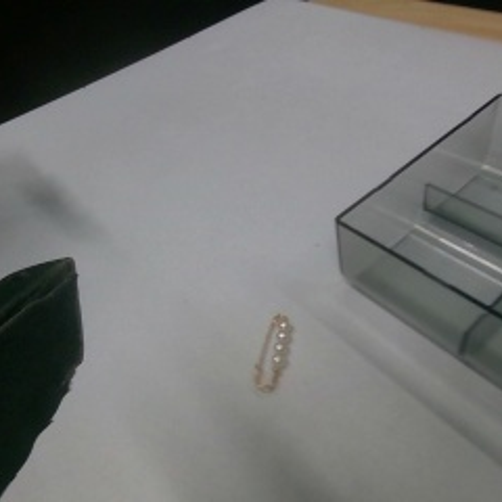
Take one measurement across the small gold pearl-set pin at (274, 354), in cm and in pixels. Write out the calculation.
True size ≈ 3.7 cm
Endpoints: (262, 392), (287, 316)
Size in pixels = √((287 − 262)² + (392 − 316)²) = 80 px
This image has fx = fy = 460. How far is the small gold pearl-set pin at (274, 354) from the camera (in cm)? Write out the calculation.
Depth = focal length × true size / size in pixels = 460 × 3.7 / 80 = 21.3 cm
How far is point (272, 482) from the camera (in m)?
0.16
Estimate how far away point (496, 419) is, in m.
0.16
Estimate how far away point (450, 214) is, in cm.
22.1
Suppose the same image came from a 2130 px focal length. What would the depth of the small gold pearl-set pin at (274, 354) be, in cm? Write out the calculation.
Depth = focal length × true size / size in pixels = 2130 × 3.7 / 80 = 98.5 cm
